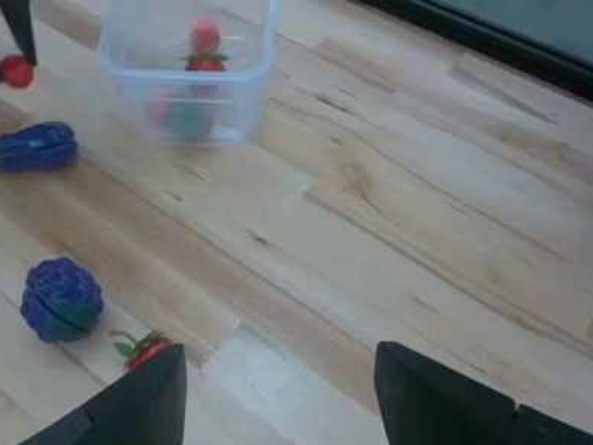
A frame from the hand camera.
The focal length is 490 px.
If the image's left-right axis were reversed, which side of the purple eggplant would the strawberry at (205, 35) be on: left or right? Left.
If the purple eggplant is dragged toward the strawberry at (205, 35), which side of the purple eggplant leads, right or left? Right.
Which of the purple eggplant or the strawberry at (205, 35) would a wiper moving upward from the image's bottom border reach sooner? The purple eggplant.
